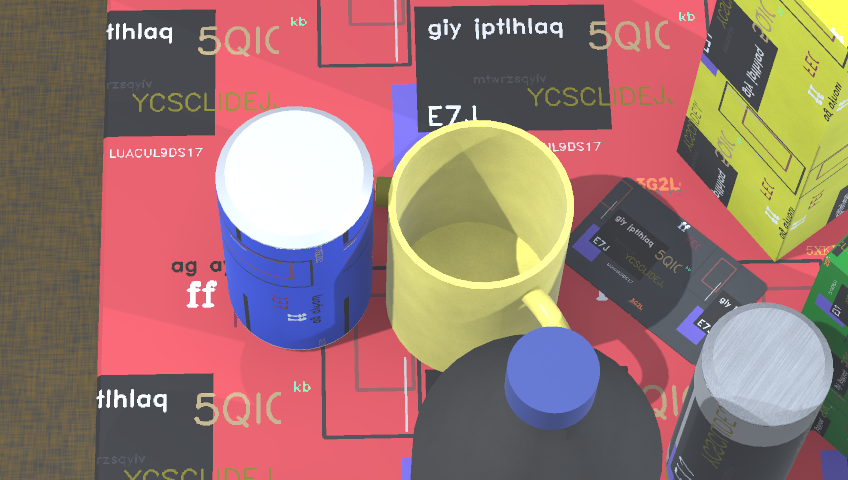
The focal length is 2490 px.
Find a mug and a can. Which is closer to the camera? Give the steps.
Mug: pixel (475, 232), depth ≈ 115.8 cm
Can: pixel (751, 396), depth ≈ 98.9 cm
Compare the depths: 98.9 < 115.8
Closer: can
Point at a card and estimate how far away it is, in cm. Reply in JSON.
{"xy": [659, 268], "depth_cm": 115.7}
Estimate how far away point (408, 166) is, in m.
1.07
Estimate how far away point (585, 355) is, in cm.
80.5
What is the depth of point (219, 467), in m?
1.11
